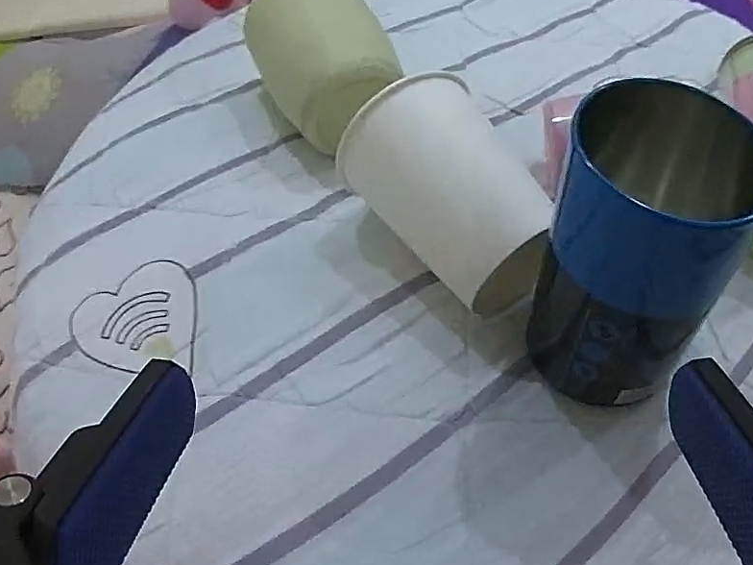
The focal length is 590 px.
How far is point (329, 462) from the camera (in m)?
0.198
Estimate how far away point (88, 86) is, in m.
0.914
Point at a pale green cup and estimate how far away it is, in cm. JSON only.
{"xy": [322, 60], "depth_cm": 29.7}
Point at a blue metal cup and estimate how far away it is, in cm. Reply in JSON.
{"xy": [643, 237], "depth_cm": 15.1}
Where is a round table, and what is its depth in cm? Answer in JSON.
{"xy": [298, 478], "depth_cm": 19.2}
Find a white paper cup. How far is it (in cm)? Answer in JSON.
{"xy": [442, 189], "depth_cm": 23.2}
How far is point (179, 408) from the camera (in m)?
0.102
